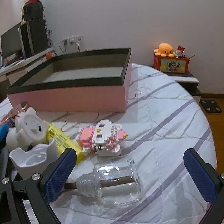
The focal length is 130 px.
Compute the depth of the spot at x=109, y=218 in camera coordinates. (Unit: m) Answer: 0.083 m
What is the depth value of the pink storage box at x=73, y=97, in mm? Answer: 201 mm
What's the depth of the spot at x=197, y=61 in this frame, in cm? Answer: 114.1 cm
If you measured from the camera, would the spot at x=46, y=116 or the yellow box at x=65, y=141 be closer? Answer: the yellow box at x=65, y=141
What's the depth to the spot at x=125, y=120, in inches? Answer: 7.3 in
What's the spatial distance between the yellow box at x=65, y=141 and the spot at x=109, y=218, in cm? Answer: 10.3 cm
